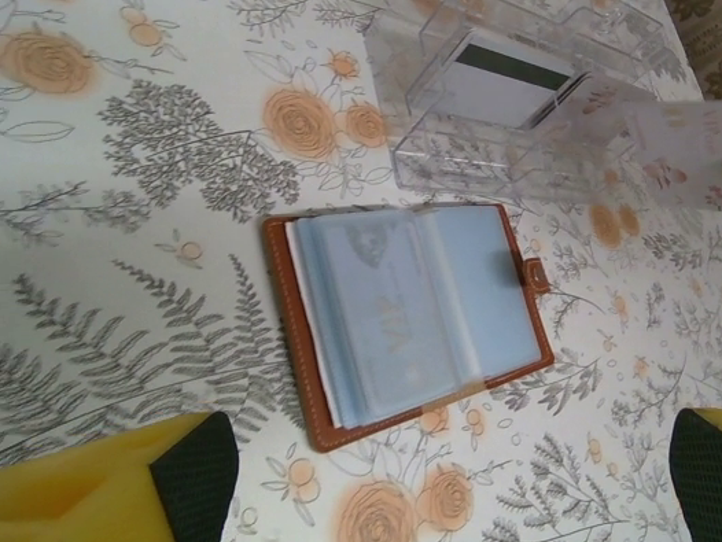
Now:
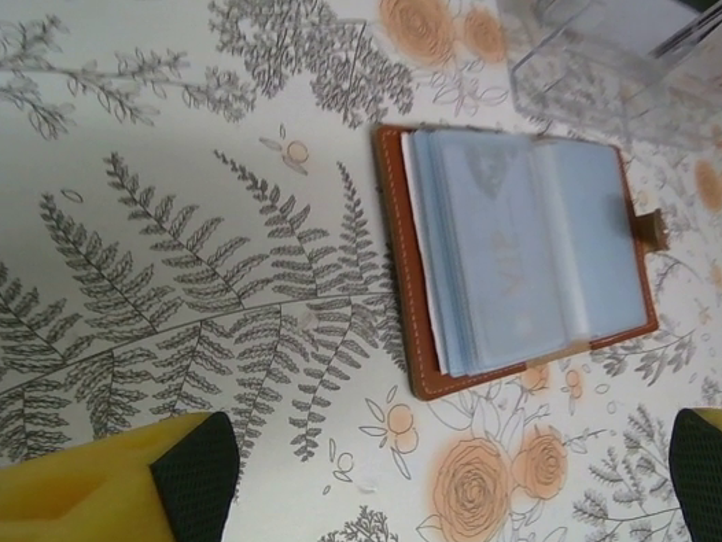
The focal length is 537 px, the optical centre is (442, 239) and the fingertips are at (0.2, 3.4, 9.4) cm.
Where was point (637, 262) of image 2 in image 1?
[527, 305]
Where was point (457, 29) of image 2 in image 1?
[339, 123]
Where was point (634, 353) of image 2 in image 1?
[537, 387]
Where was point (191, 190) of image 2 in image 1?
[93, 295]
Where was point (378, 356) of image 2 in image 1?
[276, 418]
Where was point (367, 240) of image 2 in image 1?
[260, 318]
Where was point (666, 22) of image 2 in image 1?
[526, 101]
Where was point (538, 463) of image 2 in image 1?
[443, 498]
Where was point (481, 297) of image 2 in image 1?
[369, 356]
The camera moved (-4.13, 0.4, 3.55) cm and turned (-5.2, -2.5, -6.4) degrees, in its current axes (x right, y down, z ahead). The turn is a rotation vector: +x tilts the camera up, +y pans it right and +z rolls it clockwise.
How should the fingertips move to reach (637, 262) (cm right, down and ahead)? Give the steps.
Same point in image 1: (527, 305)
Lens distortion: small
Corrected for the turn = (527, 305) rotated by (5.2, 2.5, 6.4) degrees = (545, 267)
Disparity in x = 545 - 637 = -92 px
Pixels from centre = 545 - 442 = 103 px
Depth = (focal length * move right - pixels from centre * move ahead) / disparity = (537 * (-4.13) - 103 * 3.55) / (-92) = (-2217.81 - 365.65) / (-92) = -2583.46 / (-92) = 28.1 cm
Right of the camera = (x - centre x) * depth / focal length = (637 - 442) * 28.1 / 537 = 10.2 cm
Down from the camera = (y - centre y) * depth / focal length = (262 - 239) * 28.1 / 537 = 1.2 cm
Offset = (right, down, depth) - fingertips = (10.2, 1.2, 28.1) - (0.2, 3.4, 9.4) = (10.0, -2.2, 18.7) cm
Between the fingers? no
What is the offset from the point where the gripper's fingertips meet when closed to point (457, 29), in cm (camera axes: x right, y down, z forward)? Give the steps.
Same point in image 1: (339, 123)
Lens distortion: small
Corrected for the turn = (339, 123) rotated by (5.2, 2.5, 6.4) degrees = (377, 62)
Disparity in x = 377 - 457 = -80 px
Pixels from centre = 377 - 442 = -65 px
Depth = (focal length * move right - pixels from centre * move ahead) / disparity = (537 * (-4.13) - (-65) * 3.55) / (-80) = (-2217.81 - (-230.75)) / (-80) = -1987.06 / (-80) = 24.8 cm
Right of the camera = (x - centre x) * depth / focal length = (457 - 442) * 24.8 / 537 = 0.7 cm
Down from the camera = (y - centre y) * depth / focal length = (29 - 239) * 24.8 / 537 = -9.7 cm
Offset = (right, down, depth) - fingertips = (0.7, -9.7, 24.8) - (0.2, 3.4, 9.4) = (0.5, -13.1, 15.4) cm
Between the fingers? no
